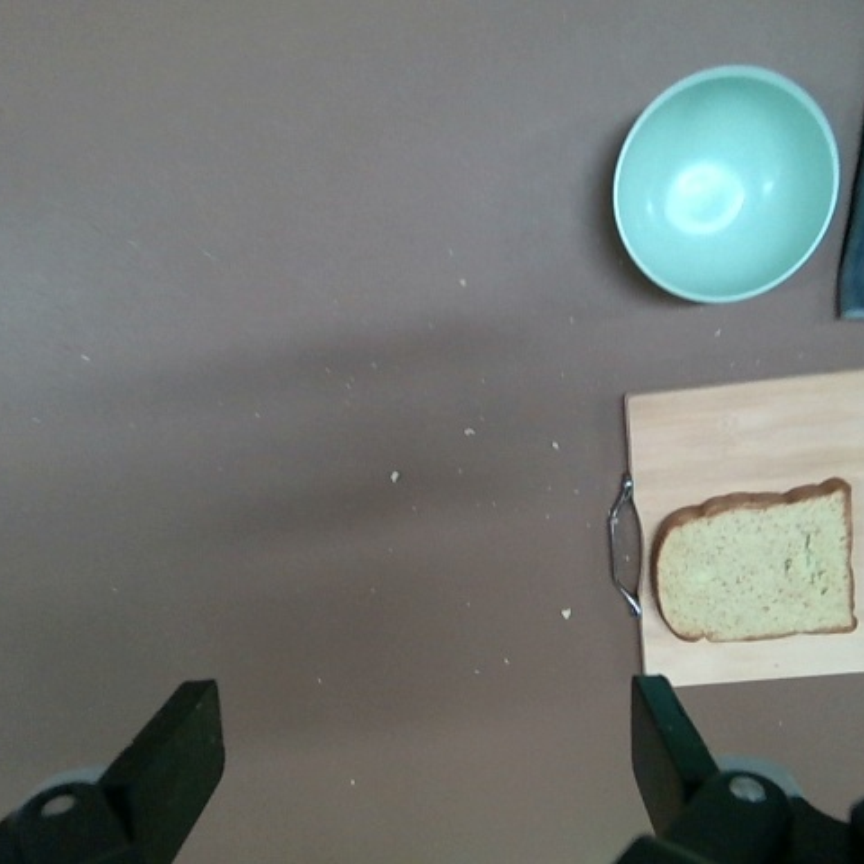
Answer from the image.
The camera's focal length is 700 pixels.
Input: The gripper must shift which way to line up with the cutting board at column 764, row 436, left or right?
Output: Right.
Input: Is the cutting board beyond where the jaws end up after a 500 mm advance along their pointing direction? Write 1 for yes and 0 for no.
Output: 0
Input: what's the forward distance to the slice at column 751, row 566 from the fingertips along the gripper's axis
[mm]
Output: Approximately 332 mm.
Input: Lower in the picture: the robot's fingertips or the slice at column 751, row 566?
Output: The robot's fingertips.
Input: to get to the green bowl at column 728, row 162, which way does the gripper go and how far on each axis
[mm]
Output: Right by 178 mm, up by 201 mm, forward by 307 mm.
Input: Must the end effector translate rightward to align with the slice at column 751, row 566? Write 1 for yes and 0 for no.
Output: 1
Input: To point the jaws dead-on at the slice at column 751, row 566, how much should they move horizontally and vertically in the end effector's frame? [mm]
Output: Right by 215 mm, down by 75 mm.
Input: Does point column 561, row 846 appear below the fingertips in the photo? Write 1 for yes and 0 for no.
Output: 1.
